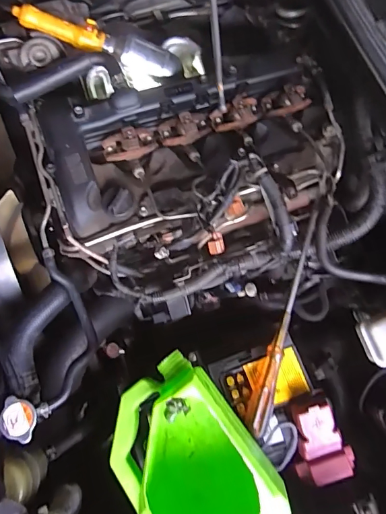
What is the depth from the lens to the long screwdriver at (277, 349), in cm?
58.0
